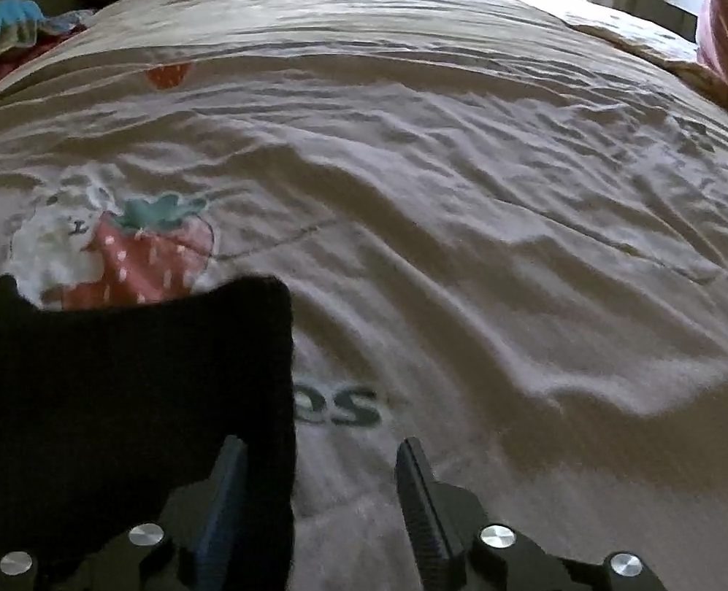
- How far off is the surface at x=372, y=195 from whoever took this picture? Round it.
- roughly 22 cm
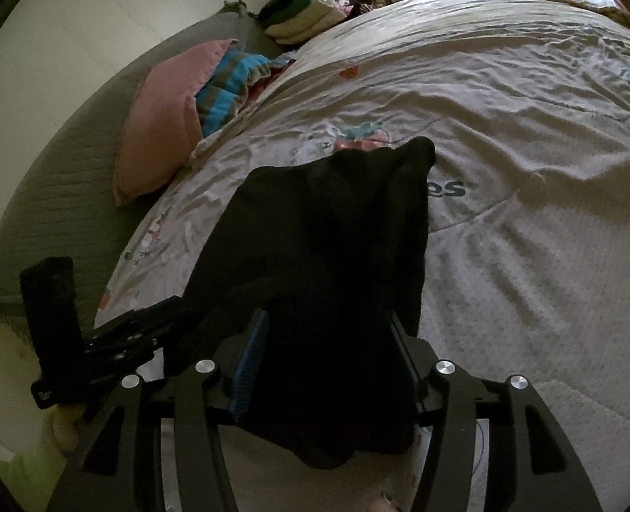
- How far off is the surface at x=229, y=246 from whoever took this picture? Round it.
- roughly 22 cm
